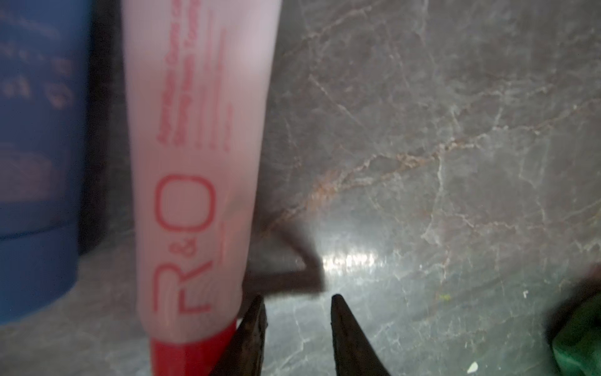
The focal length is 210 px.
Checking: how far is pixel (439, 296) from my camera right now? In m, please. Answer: roughly 0.123 m
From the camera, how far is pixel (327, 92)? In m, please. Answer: roughly 0.083 m
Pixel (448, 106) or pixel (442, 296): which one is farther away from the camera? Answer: pixel (442, 296)
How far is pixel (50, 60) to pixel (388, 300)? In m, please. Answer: roughly 0.152 m
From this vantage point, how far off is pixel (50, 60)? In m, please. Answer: roughly 0.049 m
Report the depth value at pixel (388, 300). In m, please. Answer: roughly 0.115 m
